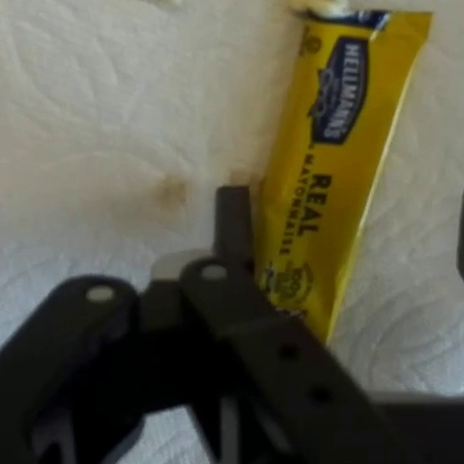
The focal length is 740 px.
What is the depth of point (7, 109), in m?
0.147
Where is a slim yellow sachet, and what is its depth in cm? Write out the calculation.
Position in the image: (328, 172)
Edge pixels: (272, 143), (377, 177)
Apparent size = sqrt((377 - 272)^2 + (177 - 143)^2) = 110 px
Physical size ≈ 2.4 cm
Distance = focal length * physical size / apparent size = 740 * 2.4 / 110 = 16.1 cm
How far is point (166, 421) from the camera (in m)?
0.192
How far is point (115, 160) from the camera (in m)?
0.158
